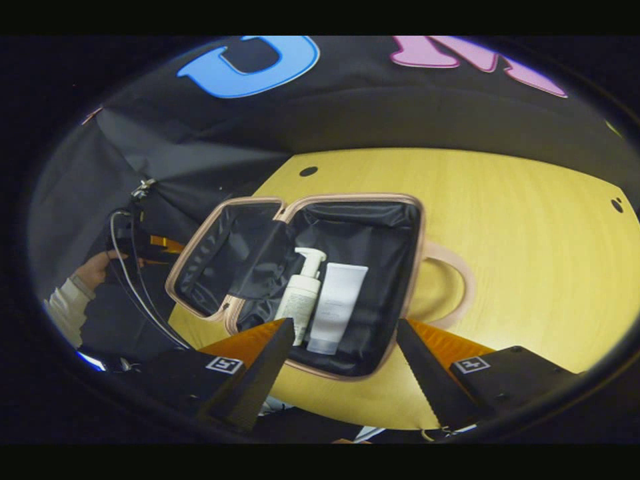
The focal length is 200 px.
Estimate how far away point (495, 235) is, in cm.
25.8
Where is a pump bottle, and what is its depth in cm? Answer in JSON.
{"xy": [301, 297], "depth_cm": 27.8}
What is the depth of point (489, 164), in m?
0.330
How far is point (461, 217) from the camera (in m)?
0.298
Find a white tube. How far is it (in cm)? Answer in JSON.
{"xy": [335, 307], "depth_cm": 27.8}
